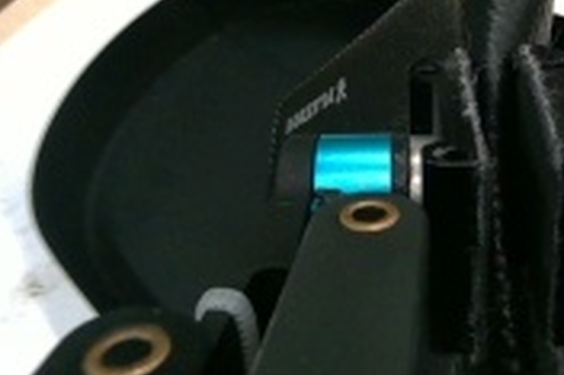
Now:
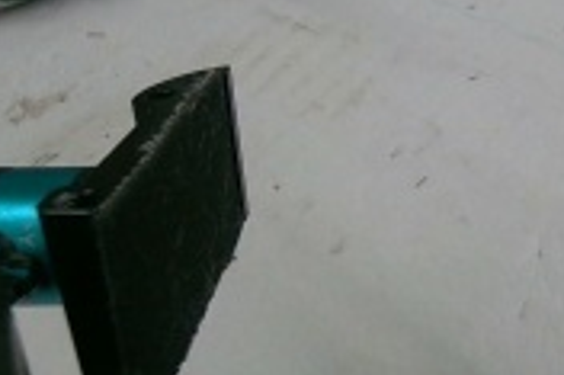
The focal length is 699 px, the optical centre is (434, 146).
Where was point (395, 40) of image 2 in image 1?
out of view
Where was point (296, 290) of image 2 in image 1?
out of view
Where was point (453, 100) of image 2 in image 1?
out of view
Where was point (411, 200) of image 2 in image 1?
out of view
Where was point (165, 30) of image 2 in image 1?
out of view
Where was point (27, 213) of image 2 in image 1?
on the gripper
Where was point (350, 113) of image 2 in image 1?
out of view
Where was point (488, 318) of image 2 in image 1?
out of view
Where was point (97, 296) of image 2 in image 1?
on the gripper
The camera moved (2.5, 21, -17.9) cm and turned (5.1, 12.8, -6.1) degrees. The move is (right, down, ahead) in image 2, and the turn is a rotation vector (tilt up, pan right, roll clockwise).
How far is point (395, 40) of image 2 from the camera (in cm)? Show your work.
In image 1: out of view, so can't triangulate
Depth by eye ≈ 25.8 cm
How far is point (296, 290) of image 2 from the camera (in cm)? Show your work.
In image 1: out of view, so can't triangulate
Depth by eye ≈ 18.8 cm
